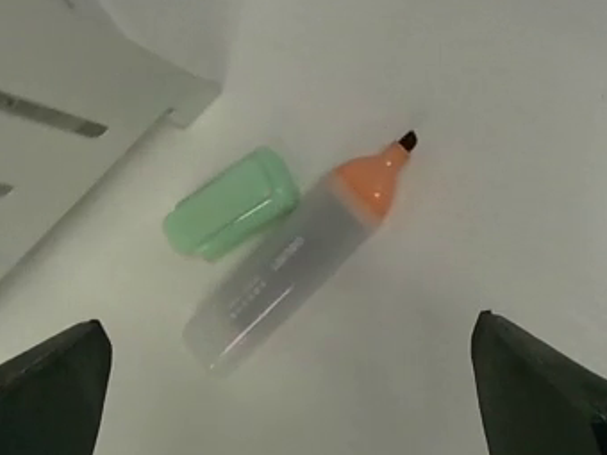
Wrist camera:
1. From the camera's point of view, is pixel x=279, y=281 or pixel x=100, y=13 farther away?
pixel x=279, y=281
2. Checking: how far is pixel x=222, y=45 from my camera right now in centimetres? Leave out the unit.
25.5
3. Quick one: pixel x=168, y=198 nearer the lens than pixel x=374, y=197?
Nope
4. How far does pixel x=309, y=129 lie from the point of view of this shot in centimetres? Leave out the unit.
24.1
